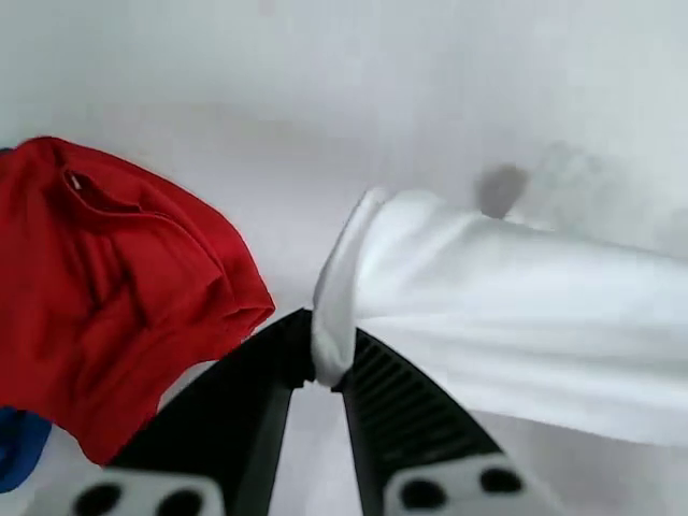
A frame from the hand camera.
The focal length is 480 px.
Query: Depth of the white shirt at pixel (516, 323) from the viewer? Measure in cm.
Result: 17.8 cm
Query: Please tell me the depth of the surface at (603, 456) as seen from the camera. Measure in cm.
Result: 28.7 cm
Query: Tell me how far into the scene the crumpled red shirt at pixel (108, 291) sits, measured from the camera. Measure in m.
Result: 0.276 m
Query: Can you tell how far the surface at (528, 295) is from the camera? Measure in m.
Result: 0.173 m
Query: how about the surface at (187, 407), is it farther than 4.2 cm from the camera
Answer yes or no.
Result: yes
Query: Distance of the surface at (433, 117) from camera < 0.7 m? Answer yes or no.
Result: yes
